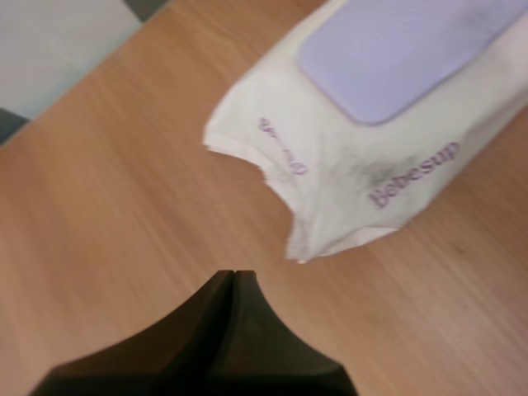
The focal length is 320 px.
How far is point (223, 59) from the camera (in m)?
0.272
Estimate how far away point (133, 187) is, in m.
0.267
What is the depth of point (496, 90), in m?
0.151
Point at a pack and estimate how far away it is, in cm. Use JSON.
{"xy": [363, 164], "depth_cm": 16.0}
